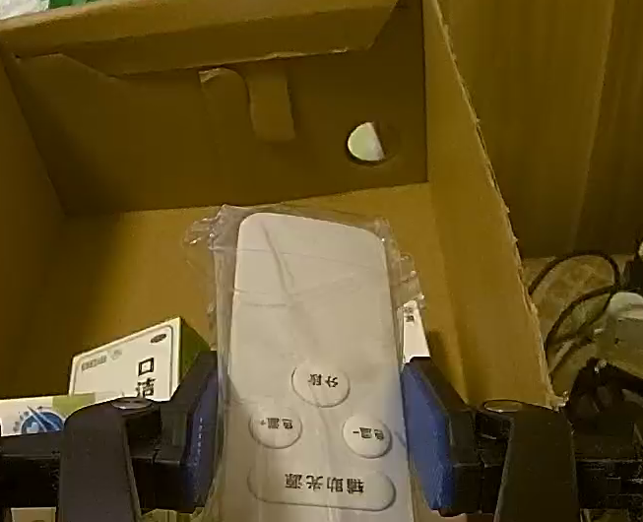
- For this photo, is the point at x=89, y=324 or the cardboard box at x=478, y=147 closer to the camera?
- the cardboard box at x=478, y=147
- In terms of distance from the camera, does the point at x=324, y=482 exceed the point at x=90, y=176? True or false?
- false
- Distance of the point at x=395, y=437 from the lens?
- around 13.9 cm
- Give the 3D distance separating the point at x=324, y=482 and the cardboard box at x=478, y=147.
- around 11.7 cm
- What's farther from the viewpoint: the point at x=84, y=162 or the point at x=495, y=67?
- the point at x=495, y=67
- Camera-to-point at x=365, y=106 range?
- around 34.7 cm
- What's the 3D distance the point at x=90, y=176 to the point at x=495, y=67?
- around 45.9 cm
